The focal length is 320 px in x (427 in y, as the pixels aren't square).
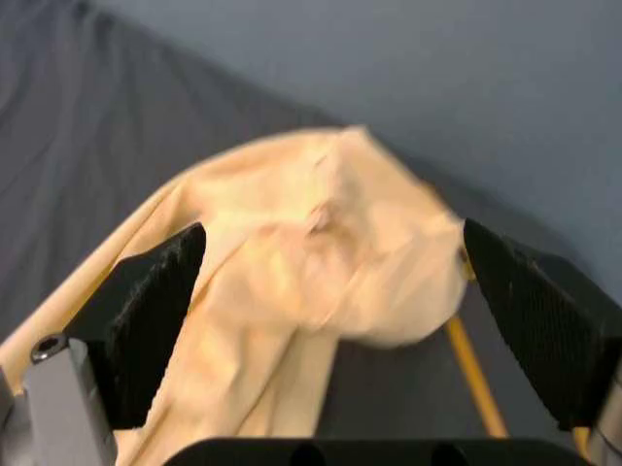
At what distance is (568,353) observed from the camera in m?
0.08

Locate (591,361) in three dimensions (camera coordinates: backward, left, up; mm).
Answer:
(-71, -65, -22)

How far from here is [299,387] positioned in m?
0.31

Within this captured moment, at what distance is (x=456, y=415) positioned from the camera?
1.049 feet

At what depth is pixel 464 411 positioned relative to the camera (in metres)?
0.32

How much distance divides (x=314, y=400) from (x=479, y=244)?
0.23 m

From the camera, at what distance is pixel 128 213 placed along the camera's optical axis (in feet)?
1.23

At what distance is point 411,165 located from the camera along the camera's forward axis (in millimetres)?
508

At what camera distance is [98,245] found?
0.35 meters

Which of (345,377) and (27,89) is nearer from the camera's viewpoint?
(345,377)

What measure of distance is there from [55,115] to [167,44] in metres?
0.20

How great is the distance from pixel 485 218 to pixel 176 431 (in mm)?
465

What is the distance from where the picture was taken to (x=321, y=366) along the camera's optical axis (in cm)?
31.9

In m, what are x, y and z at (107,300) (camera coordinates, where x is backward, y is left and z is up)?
(-0.080, 0.051, -0.013)

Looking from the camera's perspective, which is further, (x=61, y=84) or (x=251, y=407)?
(x=61, y=84)

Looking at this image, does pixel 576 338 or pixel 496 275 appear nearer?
pixel 576 338

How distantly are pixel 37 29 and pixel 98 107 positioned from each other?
168 millimetres
